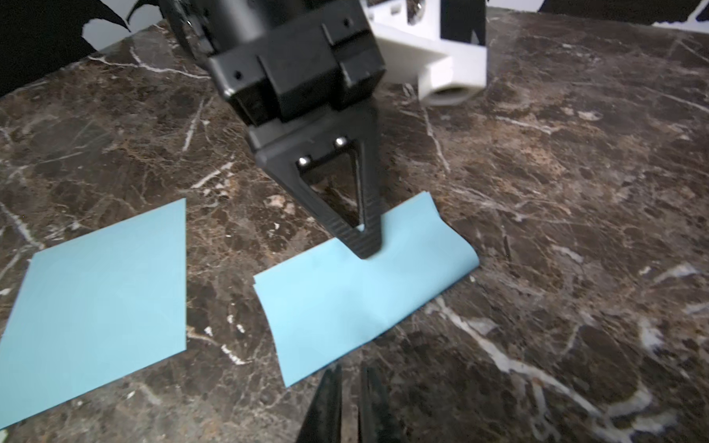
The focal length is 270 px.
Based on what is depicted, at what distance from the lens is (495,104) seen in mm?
242

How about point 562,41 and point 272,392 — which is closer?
point 272,392

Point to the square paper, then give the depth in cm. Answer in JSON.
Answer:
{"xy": [360, 292], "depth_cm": 15.3}

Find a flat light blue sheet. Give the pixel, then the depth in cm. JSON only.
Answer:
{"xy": [89, 285], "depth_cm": 17.7}

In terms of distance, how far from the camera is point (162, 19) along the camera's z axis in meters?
0.510

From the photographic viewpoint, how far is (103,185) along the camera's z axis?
9.21 inches

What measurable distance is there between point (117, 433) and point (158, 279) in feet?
0.261

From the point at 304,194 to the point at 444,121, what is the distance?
0.523ft

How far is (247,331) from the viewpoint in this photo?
0.493 feet

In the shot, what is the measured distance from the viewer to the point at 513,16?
0.333 meters

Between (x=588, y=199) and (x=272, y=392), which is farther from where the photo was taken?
(x=588, y=199)

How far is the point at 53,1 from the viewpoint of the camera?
401 mm

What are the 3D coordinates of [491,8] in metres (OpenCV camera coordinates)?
(0.177, -0.258, 0.353)

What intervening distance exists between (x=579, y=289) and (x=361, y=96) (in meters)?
0.151

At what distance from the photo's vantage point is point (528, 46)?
0.958 ft

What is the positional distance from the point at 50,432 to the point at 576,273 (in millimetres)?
293

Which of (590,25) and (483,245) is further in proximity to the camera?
(590,25)

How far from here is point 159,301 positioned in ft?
0.543

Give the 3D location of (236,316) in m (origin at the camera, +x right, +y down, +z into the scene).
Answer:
(-0.071, 0.053, 0.156)
